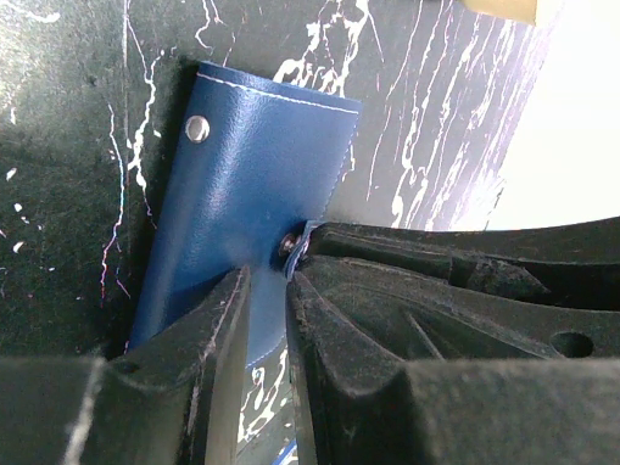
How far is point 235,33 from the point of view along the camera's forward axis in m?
0.123

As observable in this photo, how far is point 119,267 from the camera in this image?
0.405 feet

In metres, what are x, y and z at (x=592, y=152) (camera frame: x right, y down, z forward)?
(0.357, -0.102, 0.629)

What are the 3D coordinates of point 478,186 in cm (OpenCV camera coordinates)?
(19.0, -5.2, 55.8)

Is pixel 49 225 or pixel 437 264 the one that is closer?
pixel 49 225

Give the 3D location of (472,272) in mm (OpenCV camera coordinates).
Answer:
(50, 12, 154)

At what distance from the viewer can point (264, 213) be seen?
142 mm

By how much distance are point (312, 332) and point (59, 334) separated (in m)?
0.067

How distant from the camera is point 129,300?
13.3 centimetres

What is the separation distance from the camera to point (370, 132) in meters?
0.228

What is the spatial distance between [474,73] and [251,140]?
0.883ft

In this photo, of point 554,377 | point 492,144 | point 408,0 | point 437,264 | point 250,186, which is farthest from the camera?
point 492,144

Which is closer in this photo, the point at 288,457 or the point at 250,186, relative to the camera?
the point at 250,186

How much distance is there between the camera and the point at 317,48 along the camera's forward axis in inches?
6.24

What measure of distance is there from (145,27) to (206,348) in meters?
0.069

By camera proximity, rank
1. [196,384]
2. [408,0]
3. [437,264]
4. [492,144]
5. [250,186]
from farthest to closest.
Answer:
[492,144] → [408,0] → [437,264] → [250,186] → [196,384]

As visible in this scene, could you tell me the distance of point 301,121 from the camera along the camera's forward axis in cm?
13.5

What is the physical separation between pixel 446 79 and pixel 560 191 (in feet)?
1.525

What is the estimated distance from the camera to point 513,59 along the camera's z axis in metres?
0.431

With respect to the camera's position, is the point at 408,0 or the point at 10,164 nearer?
the point at 10,164

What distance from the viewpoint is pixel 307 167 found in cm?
14.9

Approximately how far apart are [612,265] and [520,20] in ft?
0.439

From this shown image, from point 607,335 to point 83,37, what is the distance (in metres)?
0.142
